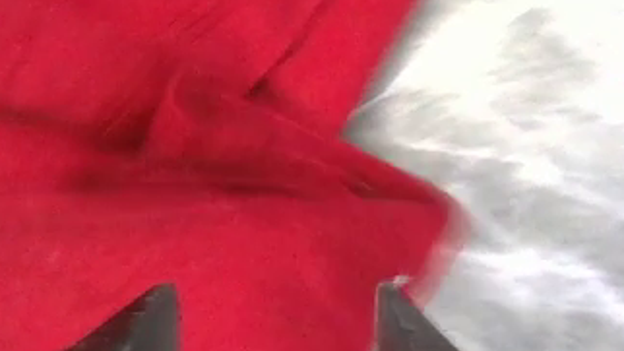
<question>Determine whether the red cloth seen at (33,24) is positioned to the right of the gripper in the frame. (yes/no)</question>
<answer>no</answer>
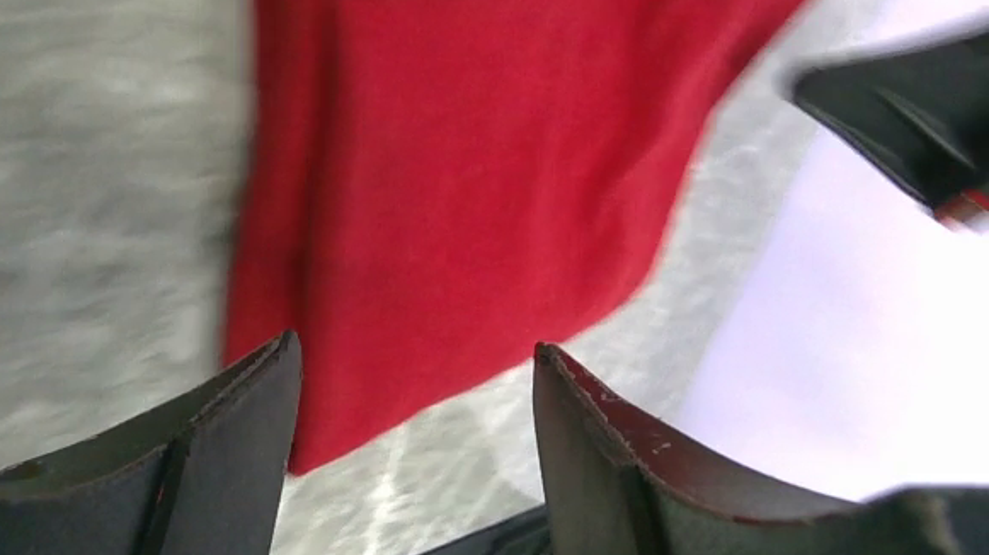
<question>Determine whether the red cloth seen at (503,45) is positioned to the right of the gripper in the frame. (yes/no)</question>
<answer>yes</answer>
